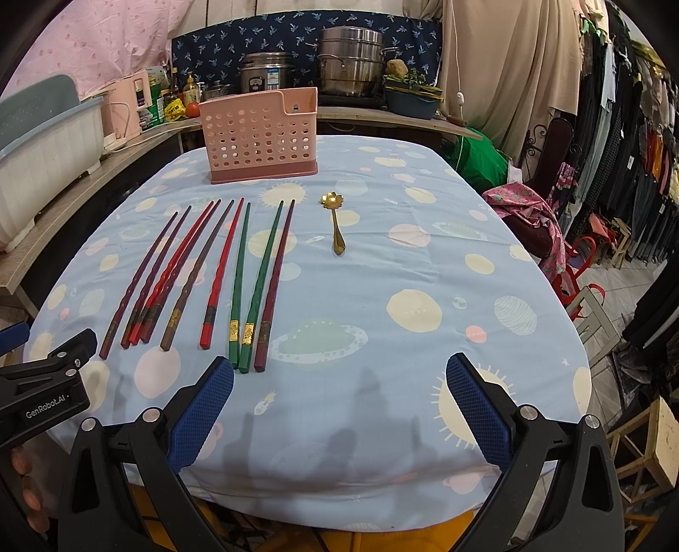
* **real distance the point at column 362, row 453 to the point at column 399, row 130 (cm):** 101.8
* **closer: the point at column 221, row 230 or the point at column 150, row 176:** point at column 221, row 230
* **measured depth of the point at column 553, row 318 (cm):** 20.9
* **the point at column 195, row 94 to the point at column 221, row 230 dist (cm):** 116.1
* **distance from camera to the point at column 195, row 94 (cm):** 86.4
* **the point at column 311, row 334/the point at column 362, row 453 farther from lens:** point at column 311, row 334
